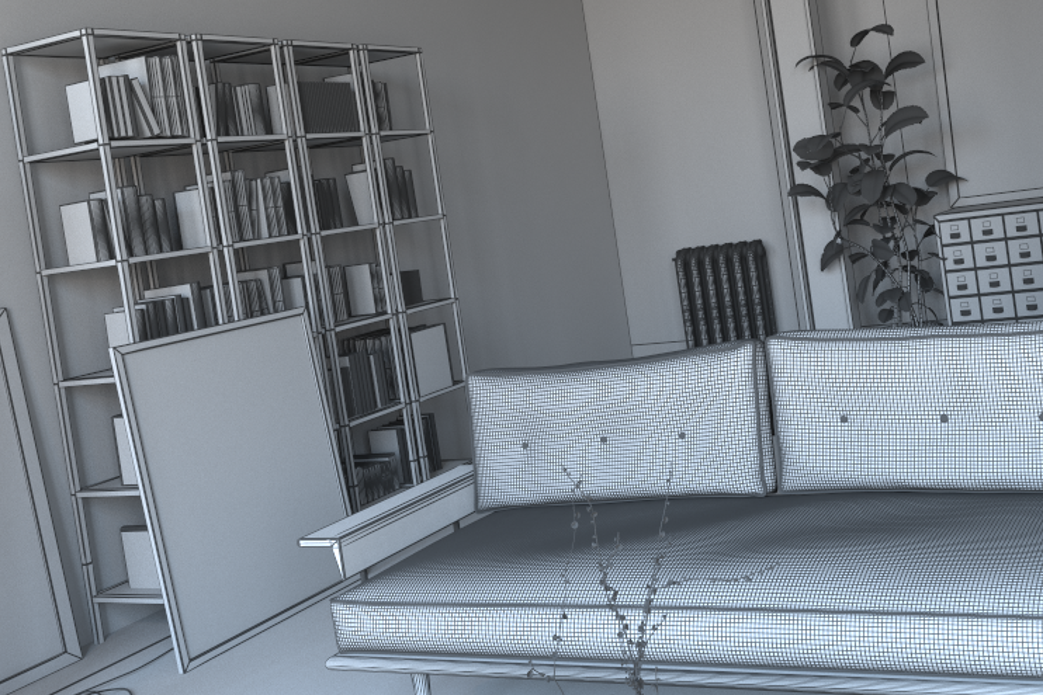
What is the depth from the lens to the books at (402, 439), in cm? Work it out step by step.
Edge pixels: (422, 414), (433, 475)
Physical size parallel to the image plane ≈ 30.4 cm
Apparent size = √((433 − 422)² + (475 − 414)²) = 62 px
Focal length ≈ 1250 px
Distance = focal length × physical size / apparent size = 1250 × 30.4 / 62 = 612.9 cm
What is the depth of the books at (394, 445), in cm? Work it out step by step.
Edge pixels: (397, 420), (407, 484)
Physical size parallel to the image plane ≈ 31.4 cm
Apparent size = √((407 − 397)² + (484 − 420)²) = 65 px
Distance = focal length × physical size / apparent size = 1250 × 31.4 / 65 = 603.8 cm
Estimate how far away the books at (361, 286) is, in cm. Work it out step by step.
Edge pixels: (361, 264), (368, 315)
Physical size parallel to the image plane ≈ 24.8 cm
Apparent size = √((368 − 361)² + (315 − 264)²) = 51 px
Distance = focal length × physical size / apparent size = 1250 × 24.8 / 51 = 607.8 cm
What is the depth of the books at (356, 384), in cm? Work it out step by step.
Edge pixels: (353, 352), (361, 415)
Physical size parallel to the image plane ≈ 29.0 cm
Apparent size = √((361 − 353)² + (415 − 352)²) = 64 px
Distance = focal length × physical size / apparent size = 1250 × 29.0 / 64 = 566.4 cm
